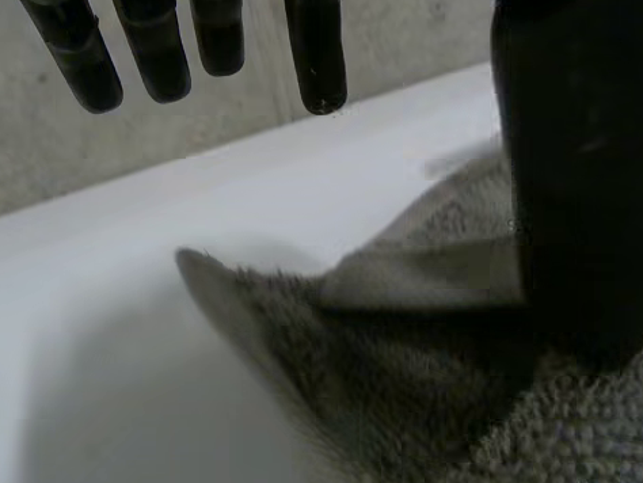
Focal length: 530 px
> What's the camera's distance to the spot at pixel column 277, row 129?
About 0.540 meters from the camera.
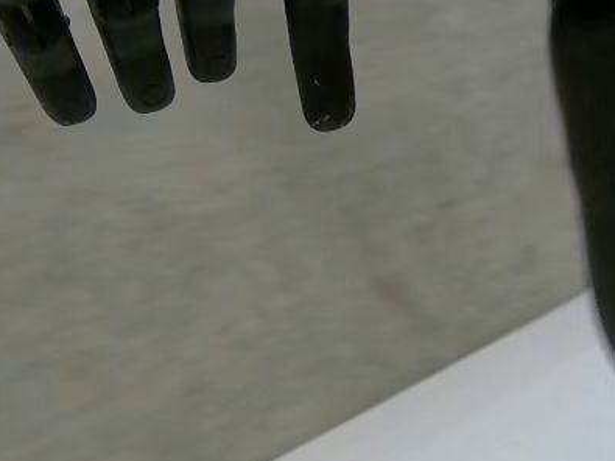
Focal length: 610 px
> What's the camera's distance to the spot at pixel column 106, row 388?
About 0.582 meters from the camera.
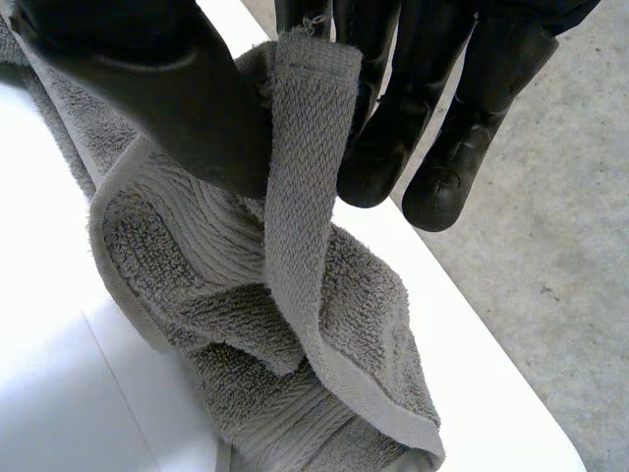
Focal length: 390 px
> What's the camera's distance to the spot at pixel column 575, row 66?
About 0.514 meters from the camera.
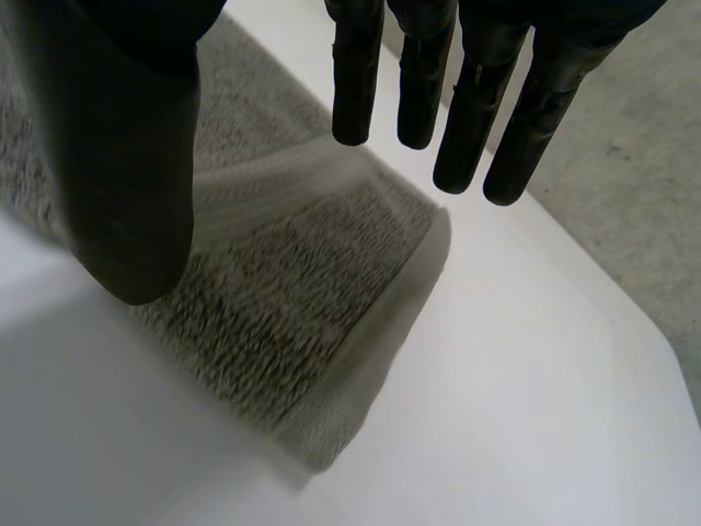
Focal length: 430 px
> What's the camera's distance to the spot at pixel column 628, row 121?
About 0.511 meters from the camera.
